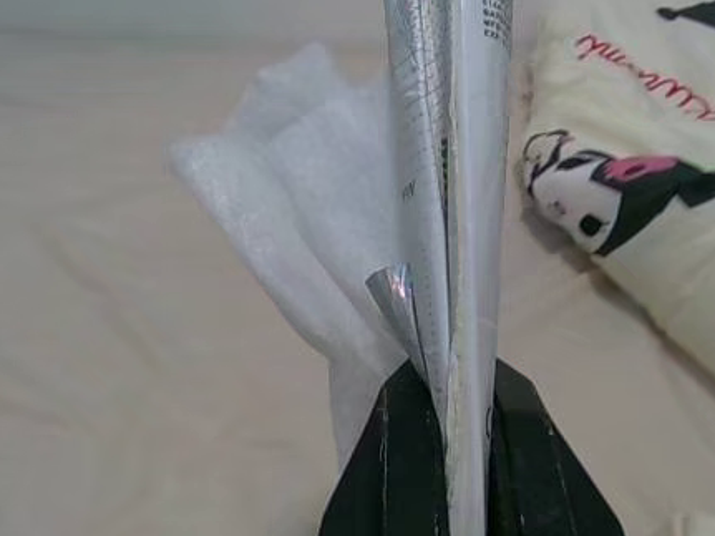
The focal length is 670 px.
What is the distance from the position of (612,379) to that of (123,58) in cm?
71.1

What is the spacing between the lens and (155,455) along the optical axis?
0.367m

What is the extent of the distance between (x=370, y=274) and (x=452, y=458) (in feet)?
0.142

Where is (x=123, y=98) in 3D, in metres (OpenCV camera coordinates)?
(-0.263, -0.190, 0.778)

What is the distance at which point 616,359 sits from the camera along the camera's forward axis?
40.3 centimetres

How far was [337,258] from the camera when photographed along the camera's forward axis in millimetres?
118

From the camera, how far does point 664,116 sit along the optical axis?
0.548 m

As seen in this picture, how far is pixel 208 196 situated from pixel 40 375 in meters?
0.346

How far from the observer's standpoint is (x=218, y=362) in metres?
0.422

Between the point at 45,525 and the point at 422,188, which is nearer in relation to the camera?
the point at 422,188

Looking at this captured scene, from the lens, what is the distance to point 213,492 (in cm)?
34.6

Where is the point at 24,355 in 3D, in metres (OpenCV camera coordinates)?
(-0.213, 0.056, 0.436)

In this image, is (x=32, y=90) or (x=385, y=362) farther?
(x=32, y=90)

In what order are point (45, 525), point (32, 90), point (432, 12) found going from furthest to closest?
point (32, 90), point (45, 525), point (432, 12)

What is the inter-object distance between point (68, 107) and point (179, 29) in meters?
0.198

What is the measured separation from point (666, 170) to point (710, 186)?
0.032 meters

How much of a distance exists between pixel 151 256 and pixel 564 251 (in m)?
0.307

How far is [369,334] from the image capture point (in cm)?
11.3

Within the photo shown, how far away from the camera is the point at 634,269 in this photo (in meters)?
0.408

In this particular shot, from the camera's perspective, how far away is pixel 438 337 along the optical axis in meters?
0.078

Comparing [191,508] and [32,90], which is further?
[32,90]

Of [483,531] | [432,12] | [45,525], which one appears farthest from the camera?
[45,525]

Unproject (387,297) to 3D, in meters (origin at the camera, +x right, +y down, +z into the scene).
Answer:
(0.004, 0.004, 0.101)
